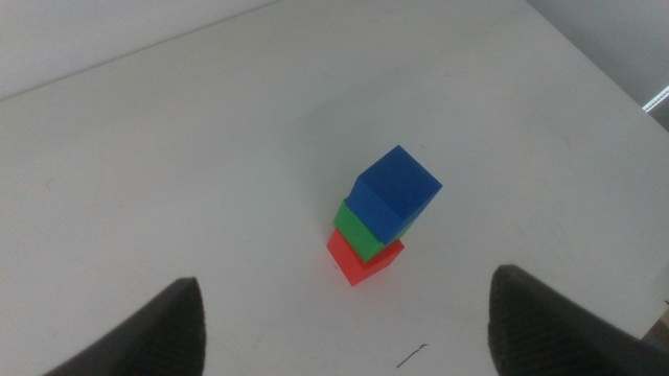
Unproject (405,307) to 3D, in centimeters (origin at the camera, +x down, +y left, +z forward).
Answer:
(12.1, -7.1, 47.6)

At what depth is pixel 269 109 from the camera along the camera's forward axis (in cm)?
59.5

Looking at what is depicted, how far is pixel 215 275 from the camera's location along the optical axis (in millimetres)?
468

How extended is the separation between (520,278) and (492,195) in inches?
18.90

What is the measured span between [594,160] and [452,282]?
27.4cm

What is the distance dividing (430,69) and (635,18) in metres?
0.342

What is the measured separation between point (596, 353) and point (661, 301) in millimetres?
555

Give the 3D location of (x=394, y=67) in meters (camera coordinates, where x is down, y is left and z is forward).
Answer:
(-0.168, -0.084, 0.662)

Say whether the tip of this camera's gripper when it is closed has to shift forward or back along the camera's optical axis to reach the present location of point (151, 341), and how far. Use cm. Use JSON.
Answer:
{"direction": "back", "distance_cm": 2.9}

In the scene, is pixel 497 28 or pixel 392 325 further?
pixel 497 28

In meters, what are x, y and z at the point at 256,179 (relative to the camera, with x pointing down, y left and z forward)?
(-0.010, 0.088, 0.538)

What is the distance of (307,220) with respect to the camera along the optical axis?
1.691 feet

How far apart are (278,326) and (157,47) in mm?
394

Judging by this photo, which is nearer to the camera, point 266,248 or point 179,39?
point 266,248

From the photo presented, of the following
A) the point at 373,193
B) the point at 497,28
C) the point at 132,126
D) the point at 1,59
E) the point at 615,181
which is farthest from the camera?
the point at 497,28

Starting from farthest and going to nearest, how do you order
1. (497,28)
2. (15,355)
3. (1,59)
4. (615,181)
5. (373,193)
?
(497,28) > (615,181) > (1,59) > (15,355) > (373,193)

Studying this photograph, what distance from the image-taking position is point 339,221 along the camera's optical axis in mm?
424

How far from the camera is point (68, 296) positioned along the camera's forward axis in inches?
17.20

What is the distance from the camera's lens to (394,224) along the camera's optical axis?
14.02 inches

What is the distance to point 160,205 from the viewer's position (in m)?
0.501

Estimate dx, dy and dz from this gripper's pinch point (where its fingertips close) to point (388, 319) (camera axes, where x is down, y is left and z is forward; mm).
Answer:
(99, -49, 348)

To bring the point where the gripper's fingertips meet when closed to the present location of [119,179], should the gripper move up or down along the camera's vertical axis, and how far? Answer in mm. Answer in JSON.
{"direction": "up", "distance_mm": 40}

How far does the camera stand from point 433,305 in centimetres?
48.2

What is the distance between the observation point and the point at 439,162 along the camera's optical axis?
582 millimetres

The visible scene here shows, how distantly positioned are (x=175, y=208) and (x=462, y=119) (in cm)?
37.6

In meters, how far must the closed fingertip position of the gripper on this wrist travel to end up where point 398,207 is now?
0.237

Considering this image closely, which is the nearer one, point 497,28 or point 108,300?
point 108,300
